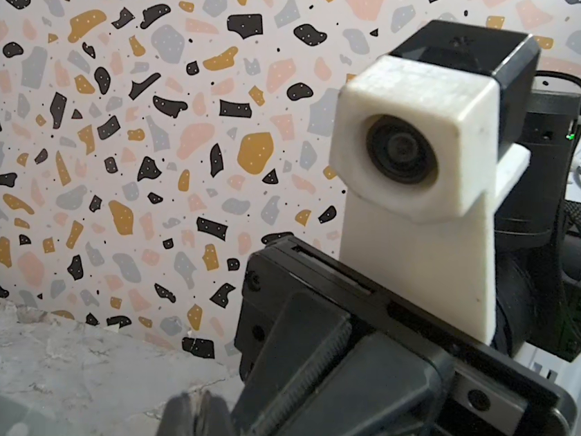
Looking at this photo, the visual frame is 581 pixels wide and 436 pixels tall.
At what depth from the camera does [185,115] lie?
2.390 feet

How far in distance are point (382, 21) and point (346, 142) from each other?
2.063 ft

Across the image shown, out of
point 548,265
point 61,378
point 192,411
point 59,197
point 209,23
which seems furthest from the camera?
point 59,197

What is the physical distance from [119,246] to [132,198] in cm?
8.3

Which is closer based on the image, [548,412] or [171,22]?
[548,412]

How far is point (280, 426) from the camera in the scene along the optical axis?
12.9 centimetres

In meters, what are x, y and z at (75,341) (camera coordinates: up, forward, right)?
(-0.176, 0.681, -0.331)

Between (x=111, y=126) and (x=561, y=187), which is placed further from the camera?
(x=111, y=126)

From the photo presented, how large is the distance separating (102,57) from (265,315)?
0.682 metres

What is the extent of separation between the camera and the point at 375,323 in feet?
0.495

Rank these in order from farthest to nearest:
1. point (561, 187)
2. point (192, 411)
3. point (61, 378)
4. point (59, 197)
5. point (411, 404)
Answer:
point (59, 197) > point (61, 378) > point (561, 187) > point (411, 404) > point (192, 411)

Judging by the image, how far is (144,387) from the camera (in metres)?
0.625

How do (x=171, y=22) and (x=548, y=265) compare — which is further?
(x=171, y=22)

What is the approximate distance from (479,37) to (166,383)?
0.620m

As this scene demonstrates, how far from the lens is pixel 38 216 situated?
77.4cm

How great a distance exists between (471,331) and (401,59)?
0.082m

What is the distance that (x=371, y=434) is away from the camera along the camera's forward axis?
0.129m

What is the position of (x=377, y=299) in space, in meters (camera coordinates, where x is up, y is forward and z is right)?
(-0.024, 0.163, 0.026)

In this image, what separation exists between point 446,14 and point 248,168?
0.350 meters

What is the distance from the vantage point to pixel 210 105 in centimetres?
72.4

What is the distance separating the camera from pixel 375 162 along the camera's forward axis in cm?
12.6

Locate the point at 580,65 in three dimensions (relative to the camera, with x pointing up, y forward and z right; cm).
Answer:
(19.4, 68.2, 37.3)

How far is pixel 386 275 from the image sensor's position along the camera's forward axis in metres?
0.168
